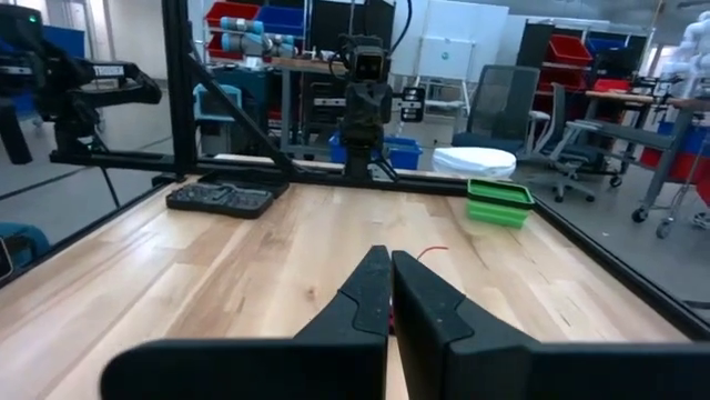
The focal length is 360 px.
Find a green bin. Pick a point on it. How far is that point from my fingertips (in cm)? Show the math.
Where the fingertips would meet: at (391, 263), depth ≈ 10.9 cm
Green bin: at (501, 201), depth ≈ 62.0 cm
Forward = object depth - fingertip depth = 62.0 - 10.9 = 51.1 cm
Right of the fingertips ≈ 24.0 cm
Down from the fingertips ≈ -1.9 cm
Straight-line distance = √(forward² + right² + down²) = √(51.1² + 24.0² + (-1.9)²) = 56.5 cm
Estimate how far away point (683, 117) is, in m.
2.693
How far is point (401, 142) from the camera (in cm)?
236.7
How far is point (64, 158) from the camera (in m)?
0.737
